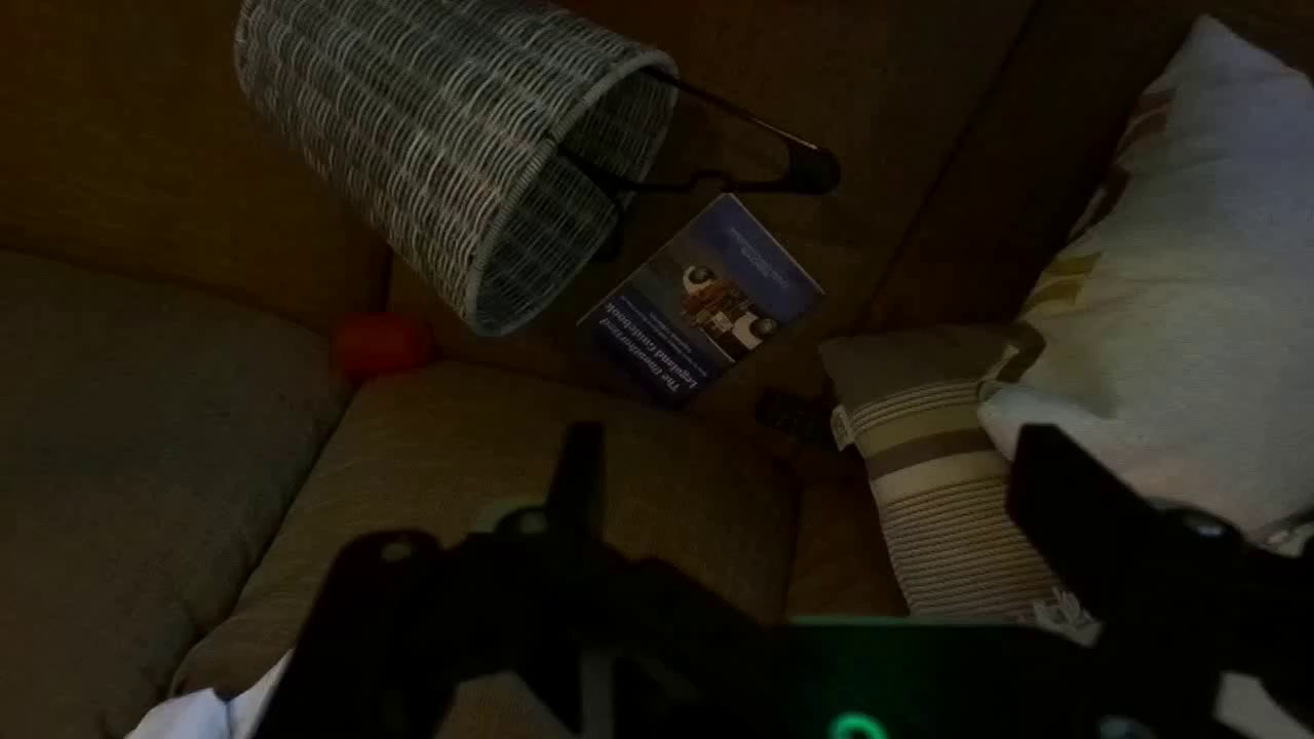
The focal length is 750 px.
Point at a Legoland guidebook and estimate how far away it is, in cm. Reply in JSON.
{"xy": [707, 298], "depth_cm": 82.6}
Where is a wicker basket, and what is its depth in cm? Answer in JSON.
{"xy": [442, 124], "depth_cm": 55.3}
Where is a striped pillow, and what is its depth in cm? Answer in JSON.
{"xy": [944, 494], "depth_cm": 70.7}
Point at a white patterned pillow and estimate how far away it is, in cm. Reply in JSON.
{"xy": [1170, 277], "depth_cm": 55.4}
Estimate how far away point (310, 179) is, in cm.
80.9
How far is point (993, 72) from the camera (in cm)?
68.6
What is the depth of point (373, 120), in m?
0.572
